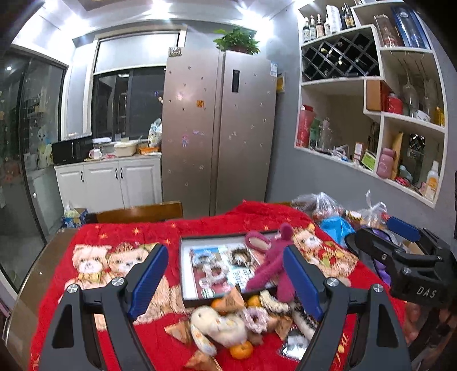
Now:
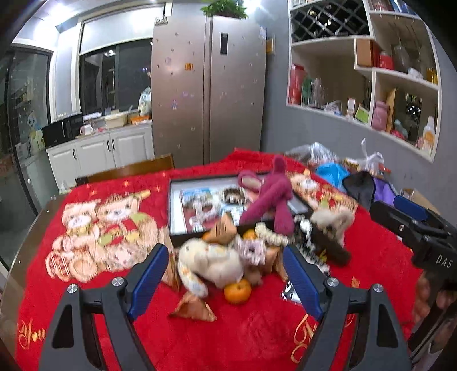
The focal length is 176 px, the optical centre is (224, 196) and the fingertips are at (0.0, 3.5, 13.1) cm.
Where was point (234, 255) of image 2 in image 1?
[241, 325]
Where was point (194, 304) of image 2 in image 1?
[205, 362]
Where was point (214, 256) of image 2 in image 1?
[224, 328]
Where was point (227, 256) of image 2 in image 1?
[235, 328]
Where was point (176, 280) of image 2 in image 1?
[189, 339]
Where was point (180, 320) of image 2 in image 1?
[191, 370]
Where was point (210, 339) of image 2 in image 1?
out of view
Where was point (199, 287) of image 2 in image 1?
[210, 349]
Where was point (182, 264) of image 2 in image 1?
[195, 328]
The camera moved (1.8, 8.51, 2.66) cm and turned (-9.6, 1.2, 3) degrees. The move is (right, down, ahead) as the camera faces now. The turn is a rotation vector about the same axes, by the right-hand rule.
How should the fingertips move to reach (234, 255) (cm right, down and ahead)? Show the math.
Same point in image 1: (241, 325)
Lens distortion: too large to triangulate
Depth by eye ≈ 23.0 cm
Right of the camera ≈ 1.3 cm
Down from the camera ≈ 8.0 cm
From the fingertips = (right, down, depth) - fingertips = (1.3, 8.0, 23.0) - (0.0, 3.5, 13.1) = (1.3, 4.5, 9.9) cm
If I closed now, would that point be between the fingertips? no
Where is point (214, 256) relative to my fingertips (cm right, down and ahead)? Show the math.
Same point in image 1: (224, 328)
Lens distortion: too large to triangulate
Depth by eye ≈ 21.7 cm
Right of the camera ≈ -1.4 cm
Down from the camera ≈ 7.8 cm
From the fingertips = (right, down, depth) - fingertips = (-1.4, 7.8, 21.7) - (0.0, 3.5, 13.1) = (-1.4, 4.3, 8.6) cm
If I closed now, would that point be between the fingertips? no
